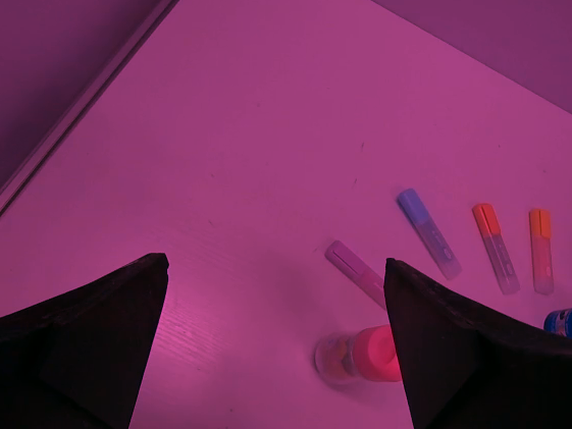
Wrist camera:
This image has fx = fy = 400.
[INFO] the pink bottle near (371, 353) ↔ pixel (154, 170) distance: 0.287 m
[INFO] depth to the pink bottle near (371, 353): 0.291 m
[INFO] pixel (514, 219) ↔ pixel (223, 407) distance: 0.440 m
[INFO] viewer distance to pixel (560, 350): 0.062 m
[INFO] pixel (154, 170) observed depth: 0.429 m
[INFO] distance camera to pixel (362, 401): 0.397 m
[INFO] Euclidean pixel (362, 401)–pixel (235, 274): 0.182 m
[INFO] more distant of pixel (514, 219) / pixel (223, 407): Pixel (514, 219)
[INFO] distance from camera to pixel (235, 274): 0.411 m
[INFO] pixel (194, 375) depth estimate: 0.367 m
